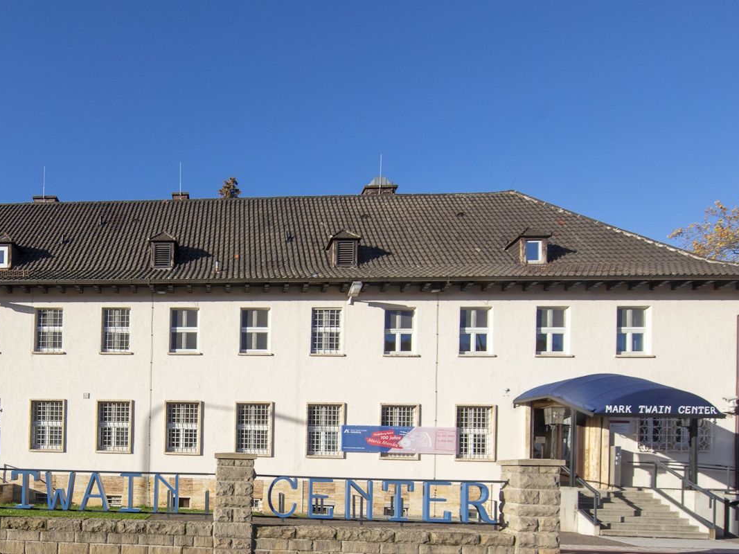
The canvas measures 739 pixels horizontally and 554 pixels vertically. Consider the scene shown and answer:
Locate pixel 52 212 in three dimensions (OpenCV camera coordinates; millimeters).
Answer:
(-8627, -1793, 23509)

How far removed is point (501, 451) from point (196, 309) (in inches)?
284

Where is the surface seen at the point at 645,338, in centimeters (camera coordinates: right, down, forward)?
(566, 131, 2063)

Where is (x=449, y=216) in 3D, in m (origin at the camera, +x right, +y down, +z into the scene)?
(1.87, -1.51, 23.16)

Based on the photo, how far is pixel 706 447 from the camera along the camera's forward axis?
2051 cm

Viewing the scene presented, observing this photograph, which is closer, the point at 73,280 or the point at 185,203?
the point at 73,280

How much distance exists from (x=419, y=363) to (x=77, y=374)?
24.9 ft

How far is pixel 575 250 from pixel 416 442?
5595 mm

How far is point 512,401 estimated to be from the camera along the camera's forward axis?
2016 centimetres

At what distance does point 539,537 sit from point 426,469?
25.1 feet

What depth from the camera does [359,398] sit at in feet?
65.3

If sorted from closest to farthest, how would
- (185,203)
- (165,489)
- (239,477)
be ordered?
1. (239,477)
2. (165,489)
3. (185,203)

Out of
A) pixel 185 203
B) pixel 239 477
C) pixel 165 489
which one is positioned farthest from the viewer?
pixel 185 203

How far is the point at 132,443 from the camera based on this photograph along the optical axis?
19.5 meters

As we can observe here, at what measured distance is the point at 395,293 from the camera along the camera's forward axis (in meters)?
20.2

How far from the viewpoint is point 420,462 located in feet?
65.1

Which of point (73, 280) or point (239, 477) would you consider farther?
point (73, 280)

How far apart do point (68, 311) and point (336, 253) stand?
6.27 metres

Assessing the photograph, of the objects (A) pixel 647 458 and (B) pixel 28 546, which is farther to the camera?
(A) pixel 647 458

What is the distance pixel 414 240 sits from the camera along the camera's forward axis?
21672mm

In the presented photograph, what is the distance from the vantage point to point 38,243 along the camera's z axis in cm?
2136

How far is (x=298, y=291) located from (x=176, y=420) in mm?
3971

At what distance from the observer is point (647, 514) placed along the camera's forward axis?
18.7 m
